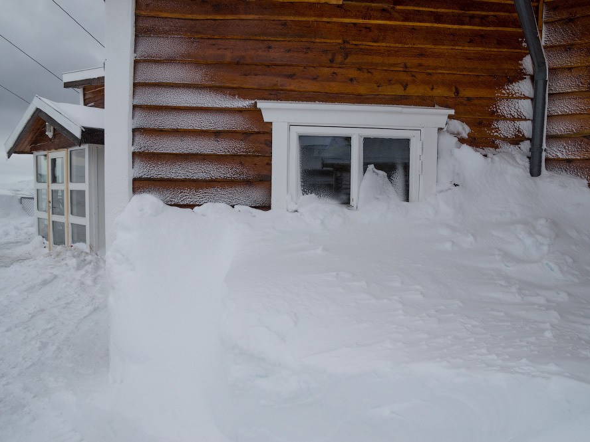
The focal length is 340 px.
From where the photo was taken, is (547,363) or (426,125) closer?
(547,363)

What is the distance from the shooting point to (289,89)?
114 inches

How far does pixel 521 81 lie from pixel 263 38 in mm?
2403

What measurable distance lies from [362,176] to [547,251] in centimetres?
149

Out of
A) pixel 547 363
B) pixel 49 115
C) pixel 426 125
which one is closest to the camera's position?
pixel 547 363

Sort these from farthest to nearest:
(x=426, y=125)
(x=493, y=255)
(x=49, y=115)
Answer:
(x=49, y=115) → (x=426, y=125) → (x=493, y=255)

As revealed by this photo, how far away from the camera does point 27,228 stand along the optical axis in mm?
9336

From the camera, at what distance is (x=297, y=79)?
2.90 metres

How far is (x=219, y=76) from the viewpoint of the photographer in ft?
9.34

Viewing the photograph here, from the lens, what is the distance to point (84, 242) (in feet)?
19.6

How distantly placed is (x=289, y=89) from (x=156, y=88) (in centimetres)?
111

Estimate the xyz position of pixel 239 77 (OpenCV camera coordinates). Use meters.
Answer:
(-0.47, -1.22, 2.86)

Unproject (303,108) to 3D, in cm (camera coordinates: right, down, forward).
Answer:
(7, -95, 287)

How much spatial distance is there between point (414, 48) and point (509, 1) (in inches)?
40.1

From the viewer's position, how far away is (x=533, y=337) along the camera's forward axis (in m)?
1.71

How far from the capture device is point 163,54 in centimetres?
281

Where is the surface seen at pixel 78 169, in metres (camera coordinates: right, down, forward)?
(-3.92, -0.93, 6.07)

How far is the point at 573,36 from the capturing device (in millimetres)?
3158

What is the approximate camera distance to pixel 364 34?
296 cm

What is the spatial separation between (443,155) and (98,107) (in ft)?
24.1

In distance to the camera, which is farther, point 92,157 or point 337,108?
point 92,157

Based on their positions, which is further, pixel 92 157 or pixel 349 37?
pixel 92 157

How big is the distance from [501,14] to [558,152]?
1.38 meters
